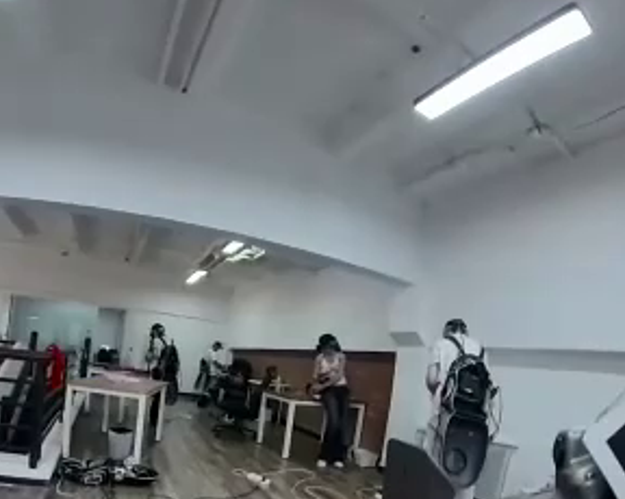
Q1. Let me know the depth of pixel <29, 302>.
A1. 12.4 ft

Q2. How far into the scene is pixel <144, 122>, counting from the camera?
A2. 8.7 ft

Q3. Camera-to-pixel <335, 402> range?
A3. 12.7 ft

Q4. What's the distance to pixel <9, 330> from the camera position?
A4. 11.3 ft

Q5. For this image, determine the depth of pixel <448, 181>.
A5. 12.9 ft

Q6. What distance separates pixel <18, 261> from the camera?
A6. 12.4 ft

